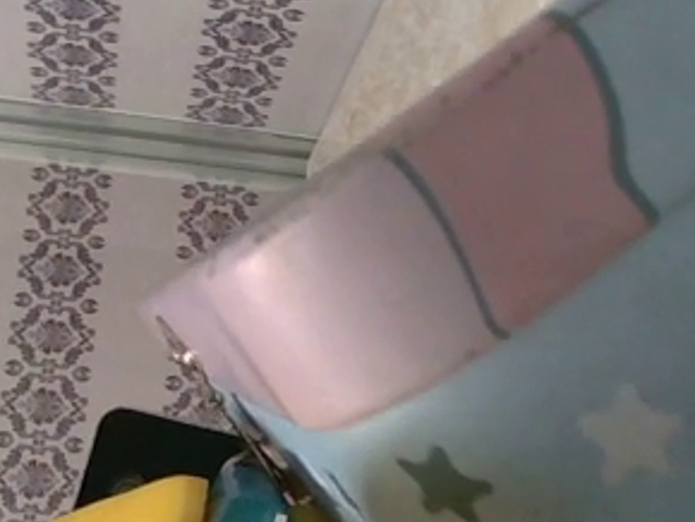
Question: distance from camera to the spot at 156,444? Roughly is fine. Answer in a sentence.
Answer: In camera coordinates, the spot at 156,444 has a depth of 22 centimeters.

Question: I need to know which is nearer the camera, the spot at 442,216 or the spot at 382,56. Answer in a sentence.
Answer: Out of the spot at 442,216 and the spot at 382,56, closest to the camera is the spot at 442,216.

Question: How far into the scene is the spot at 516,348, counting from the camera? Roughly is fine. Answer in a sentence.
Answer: From the lens, the spot at 516,348 is about 7 centimeters away.

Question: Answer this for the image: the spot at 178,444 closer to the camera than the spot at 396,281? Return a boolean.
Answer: False

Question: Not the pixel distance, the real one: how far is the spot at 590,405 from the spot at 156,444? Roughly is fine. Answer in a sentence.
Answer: From the spot at 590,405 to the spot at 156,444 it is 17 centimeters.

